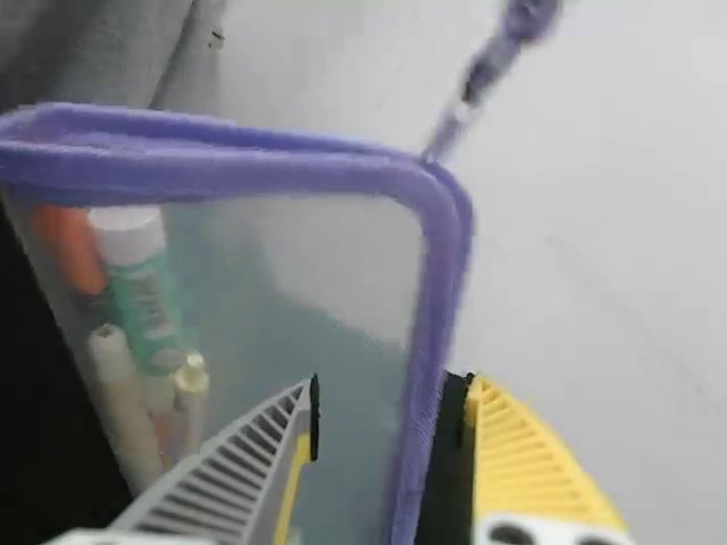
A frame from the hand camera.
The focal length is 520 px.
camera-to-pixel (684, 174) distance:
726 mm
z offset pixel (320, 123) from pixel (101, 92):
946 mm
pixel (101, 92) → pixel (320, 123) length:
986 mm
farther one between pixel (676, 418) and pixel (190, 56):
Pixel (676, 418)
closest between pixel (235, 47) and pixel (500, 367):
Pixel (500, 367)
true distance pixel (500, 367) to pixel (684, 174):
380 mm
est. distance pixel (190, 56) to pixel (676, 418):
695 mm
